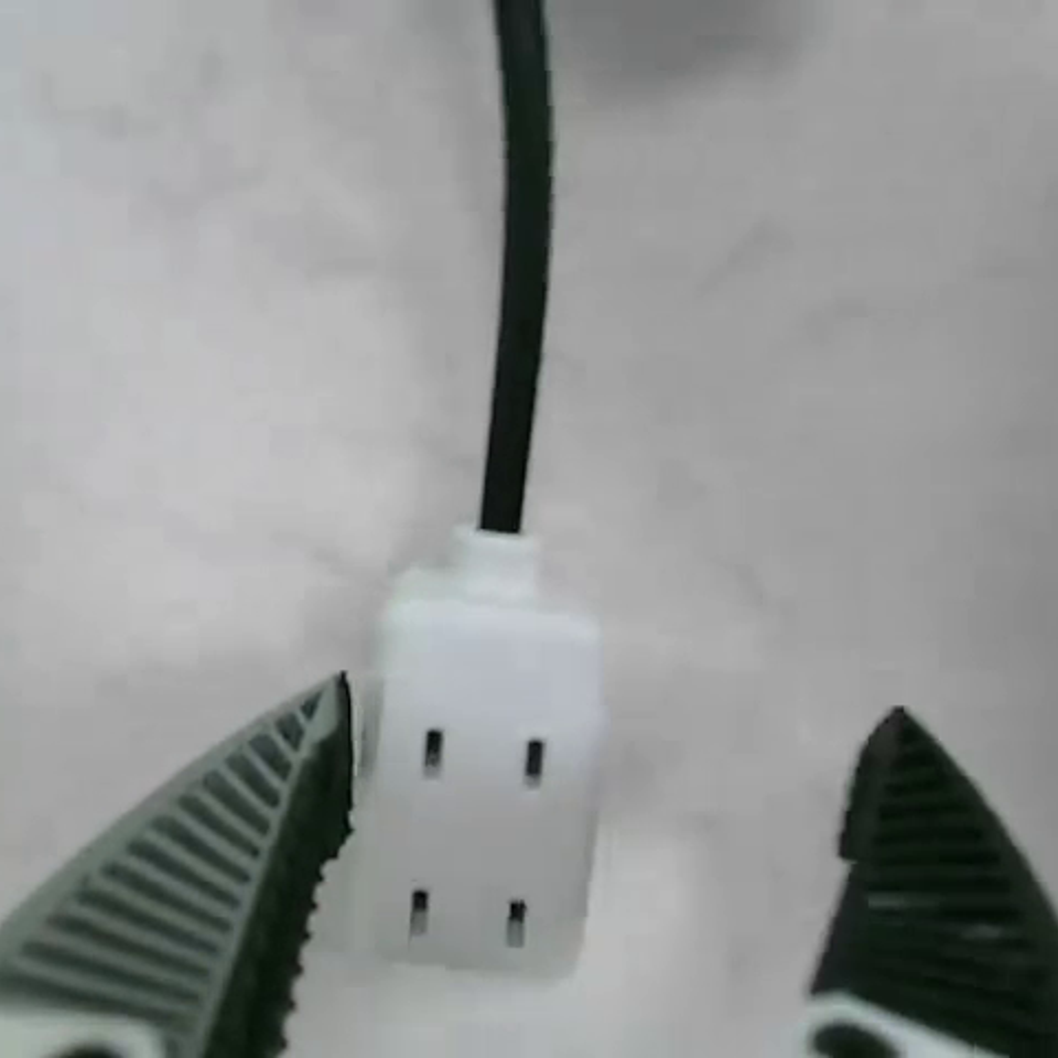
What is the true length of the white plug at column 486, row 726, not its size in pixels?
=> 2.1 inches
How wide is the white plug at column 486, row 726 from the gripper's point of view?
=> 1.1 inches
